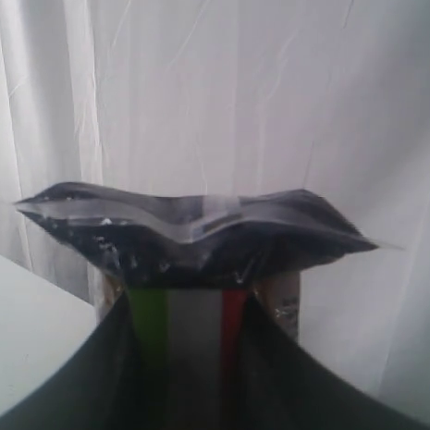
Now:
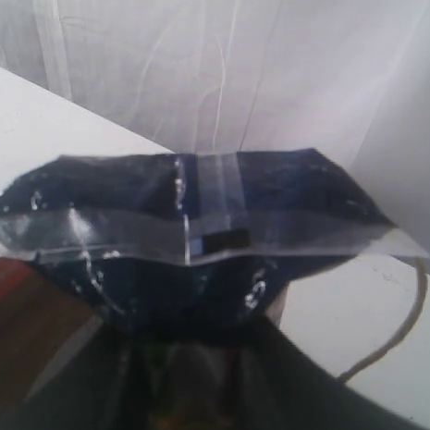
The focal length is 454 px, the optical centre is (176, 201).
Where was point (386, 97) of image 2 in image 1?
[392, 333]
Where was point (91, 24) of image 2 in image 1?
hidden
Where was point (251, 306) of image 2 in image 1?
on the gripper
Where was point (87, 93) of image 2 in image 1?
hidden
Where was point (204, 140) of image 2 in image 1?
hidden
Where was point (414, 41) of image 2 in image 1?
[407, 287]
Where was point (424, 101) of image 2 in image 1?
[428, 339]
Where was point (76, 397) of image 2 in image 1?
on the gripper
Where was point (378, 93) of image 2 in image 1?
[385, 329]
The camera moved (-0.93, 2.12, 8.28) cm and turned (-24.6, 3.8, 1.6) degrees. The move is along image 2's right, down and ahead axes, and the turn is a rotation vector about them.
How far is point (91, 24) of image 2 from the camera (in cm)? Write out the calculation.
Same point in image 1: hidden, so can't triangulate
Depth ≈ 76.5 cm
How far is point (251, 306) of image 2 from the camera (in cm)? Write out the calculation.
Same point in image 1: it moves with the camera, so can't triangulate
Depth ≈ 9.0 cm
